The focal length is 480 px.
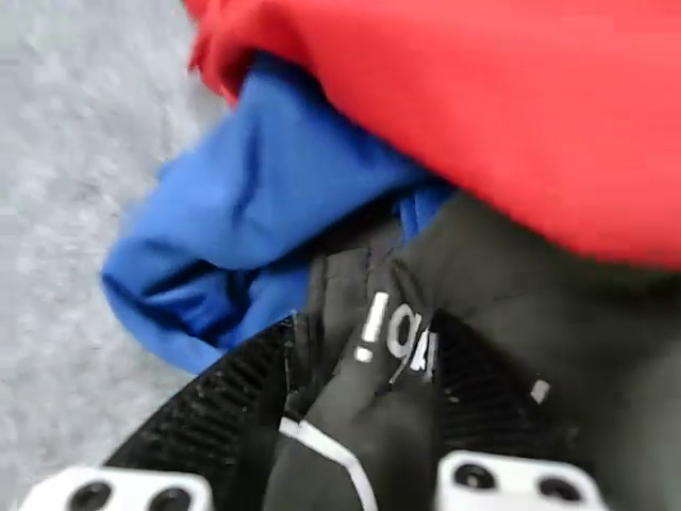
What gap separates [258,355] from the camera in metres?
0.106

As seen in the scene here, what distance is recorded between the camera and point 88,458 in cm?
14.1

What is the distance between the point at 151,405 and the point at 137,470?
7.0 centimetres

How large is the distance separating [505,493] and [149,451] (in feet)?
0.185

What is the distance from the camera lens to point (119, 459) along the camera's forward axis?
0.079m

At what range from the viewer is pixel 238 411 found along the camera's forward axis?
90 millimetres

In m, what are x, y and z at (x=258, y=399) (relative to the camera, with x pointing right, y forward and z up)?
(-0.014, 0.094, -0.029)

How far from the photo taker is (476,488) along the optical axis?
0.073 m

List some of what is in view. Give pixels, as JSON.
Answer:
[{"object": "dark shirt", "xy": [511, 309]}, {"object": "blue shirt", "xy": [255, 213]}]

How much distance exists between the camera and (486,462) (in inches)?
2.92

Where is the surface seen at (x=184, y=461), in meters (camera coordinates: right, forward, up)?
(-0.024, 0.080, -0.035)

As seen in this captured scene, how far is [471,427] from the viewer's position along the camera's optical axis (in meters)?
0.086

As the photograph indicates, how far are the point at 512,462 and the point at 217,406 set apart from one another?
0.052 m

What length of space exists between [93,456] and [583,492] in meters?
0.129

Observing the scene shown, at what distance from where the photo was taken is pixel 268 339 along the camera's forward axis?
111 millimetres
